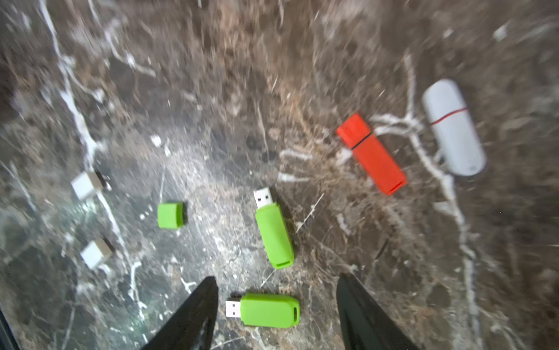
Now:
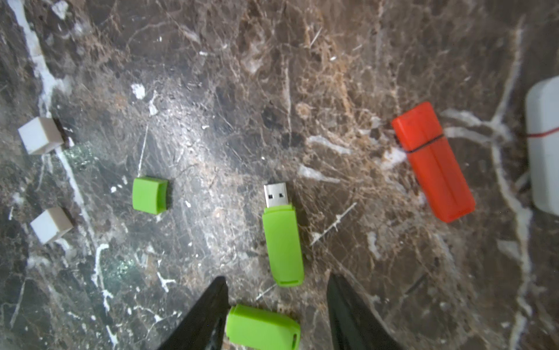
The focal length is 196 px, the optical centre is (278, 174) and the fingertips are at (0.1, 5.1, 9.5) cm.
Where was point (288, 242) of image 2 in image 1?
[277, 232]
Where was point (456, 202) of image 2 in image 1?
[392, 179]
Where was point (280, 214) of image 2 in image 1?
[267, 211]
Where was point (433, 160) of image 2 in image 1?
[368, 152]
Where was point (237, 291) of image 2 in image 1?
[246, 282]
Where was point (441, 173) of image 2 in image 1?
[376, 160]
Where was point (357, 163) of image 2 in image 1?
[319, 164]
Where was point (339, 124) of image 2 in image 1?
[301, 139]
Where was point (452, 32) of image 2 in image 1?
[364, 65]
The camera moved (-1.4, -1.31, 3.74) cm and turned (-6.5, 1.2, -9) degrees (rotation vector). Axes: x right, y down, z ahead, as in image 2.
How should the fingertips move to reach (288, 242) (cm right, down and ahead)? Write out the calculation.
Match in image 1: (277, 232)
Lens distortion: small
Without the rotation = (277, 232) rotated by (6.5, -1.2, 9) degrees = (266, 207)
Disparity in y = 207 - 242 = -35 px
Pixels from centre = 207 - 174 = 33 px
Depth = (focal length × move down - pixels from centre × move ahead) / disparity = (196 × (-1.31) - 33 × 3.74) / (-35) = (-256.76 - 123.42) / (-35) = -380.18 / (-35) = 10.9 cm
Right of the camera ≈ 0.5 cm
Down from the camera ≈ 3.6 cm
From the fingertips = (right, down, depth) - fingertips = (0.5, 3.6, 10.9) - (0.1, 5.1, 9.5) = (0.4, -1.5, 1.4) cm
Between the fingers? no
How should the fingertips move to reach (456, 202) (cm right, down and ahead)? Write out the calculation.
Match in image 1: (392, 179)
Lens distortion: small
Without the rotation = (392, 179) rotated by (6.5, -1.2, 9) degrees = (386, 174)
Disparity in x = 386 - 456 = -70 px
Pixels from centre = 386 - 278 = 108 px
Depth = (focal length × move right - pixels from centre × move ahead) / disparity = (196 × (-1.4) - 108 × 3.74) / (-70) = (-274.4 - 403.92) / (-70) = -678.32 / (-70) = 9.7 cm
Right of the camera = (x - centre x) × depth / focal length = (456 - 278) × 9.7 / 196 = 8.8 cm
Down from the camera = (y - centre y) × depth / focal length = (202 - 174) × 9.7 / 196 = 1.4 cm
From the fingertips = (right, down, depth) - fingertips = (8.8, 1.4, 9.7) - (0.1, 5.1, 9.5) = (8.7, -3.7, 0.2) cm
Between the fingers? no
